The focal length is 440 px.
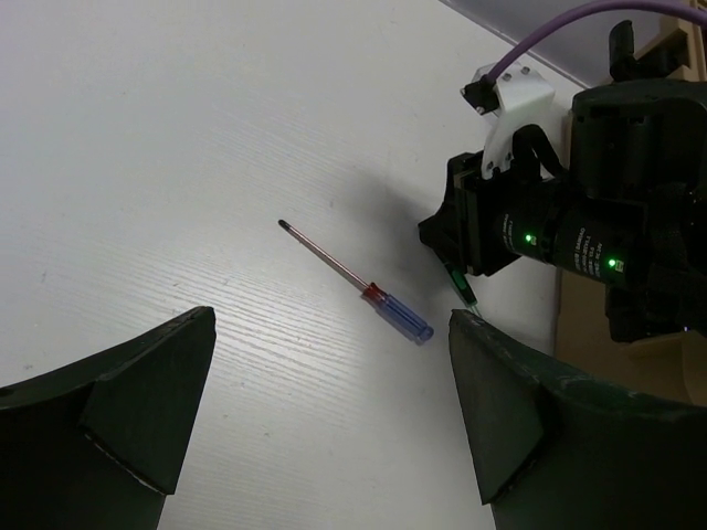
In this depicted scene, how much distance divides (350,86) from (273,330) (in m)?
0.277

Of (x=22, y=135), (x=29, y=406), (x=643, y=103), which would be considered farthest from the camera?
(x=22, y=135)

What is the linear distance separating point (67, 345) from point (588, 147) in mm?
358

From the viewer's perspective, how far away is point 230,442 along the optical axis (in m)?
0.320

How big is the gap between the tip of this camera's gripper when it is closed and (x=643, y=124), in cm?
19.5

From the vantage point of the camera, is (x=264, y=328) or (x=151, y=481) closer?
(x=151, y=481)

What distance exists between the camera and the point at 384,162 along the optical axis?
0.450 metres

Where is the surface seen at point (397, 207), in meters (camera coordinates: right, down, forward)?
(0.052, -0.063, 0.438)

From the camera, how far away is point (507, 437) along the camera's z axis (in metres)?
0.094

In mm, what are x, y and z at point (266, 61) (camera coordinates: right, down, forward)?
(-79, -209, 434)

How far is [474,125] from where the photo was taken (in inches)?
20.31

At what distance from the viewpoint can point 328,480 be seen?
1.106 feet

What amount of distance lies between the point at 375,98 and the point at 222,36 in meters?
0.166

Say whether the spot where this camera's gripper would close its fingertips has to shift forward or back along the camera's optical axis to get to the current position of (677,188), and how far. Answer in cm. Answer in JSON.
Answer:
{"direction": "forward", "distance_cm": 7.2}

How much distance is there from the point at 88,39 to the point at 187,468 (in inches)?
14.38

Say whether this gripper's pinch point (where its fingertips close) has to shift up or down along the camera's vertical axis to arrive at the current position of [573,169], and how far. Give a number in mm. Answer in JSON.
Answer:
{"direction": "up", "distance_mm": 76}

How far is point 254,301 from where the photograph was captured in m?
0.358

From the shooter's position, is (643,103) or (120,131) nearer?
(643,103)

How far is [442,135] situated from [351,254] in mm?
194

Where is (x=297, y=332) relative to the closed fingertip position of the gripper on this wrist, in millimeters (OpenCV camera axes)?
(-34, 37, 214)

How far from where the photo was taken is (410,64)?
0.508 metres

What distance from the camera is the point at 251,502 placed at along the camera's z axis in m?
0.313

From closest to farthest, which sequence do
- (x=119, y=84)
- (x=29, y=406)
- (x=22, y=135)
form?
(x=29, y=406) < (x=22, y=135) < (x=119, y=84)

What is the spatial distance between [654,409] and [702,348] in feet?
0.996

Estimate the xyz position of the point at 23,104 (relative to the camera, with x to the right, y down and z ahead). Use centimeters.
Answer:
(-25.3, -13.0, 33.7)

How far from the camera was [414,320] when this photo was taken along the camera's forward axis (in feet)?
1.287

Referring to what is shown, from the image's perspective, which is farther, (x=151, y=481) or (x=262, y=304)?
(x=262, y=304)
